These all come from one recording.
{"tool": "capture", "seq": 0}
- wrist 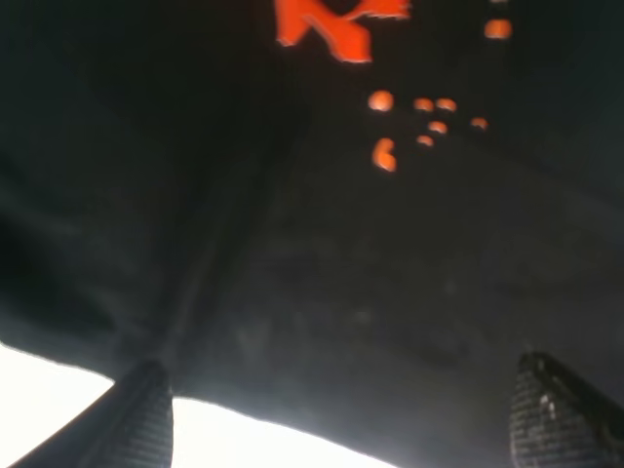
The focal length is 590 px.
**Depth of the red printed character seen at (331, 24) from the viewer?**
16.6 centimeters

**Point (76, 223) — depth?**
17.5 centimeters

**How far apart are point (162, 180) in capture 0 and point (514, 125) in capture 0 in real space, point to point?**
10.4 centimeters

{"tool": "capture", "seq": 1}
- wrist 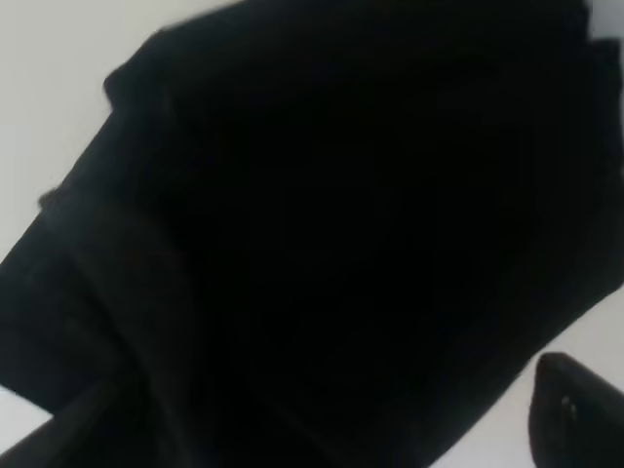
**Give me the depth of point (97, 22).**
21.1 centimeters

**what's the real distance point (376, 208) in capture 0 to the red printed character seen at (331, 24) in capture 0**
5.4 centimeters

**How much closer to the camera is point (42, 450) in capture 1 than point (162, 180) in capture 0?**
8.4 centimeters

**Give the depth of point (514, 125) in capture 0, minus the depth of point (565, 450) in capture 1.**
6.8 centimeters

